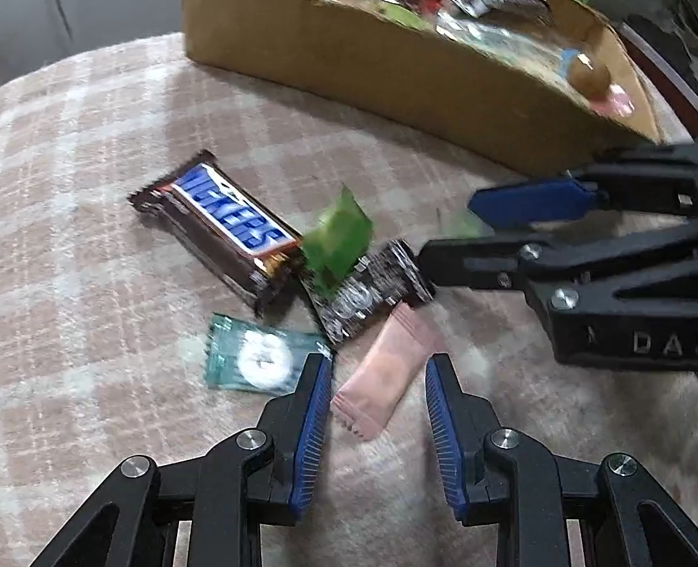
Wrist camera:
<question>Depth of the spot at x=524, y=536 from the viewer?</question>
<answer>Close to 4.8 centimeters.</answer>
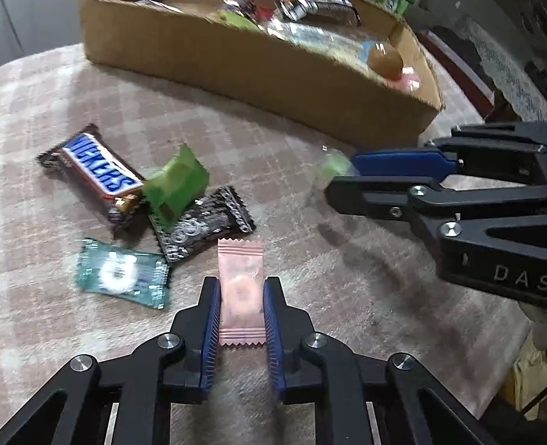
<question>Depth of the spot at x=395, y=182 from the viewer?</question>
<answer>Close to 11.3 centimeters.</answer>
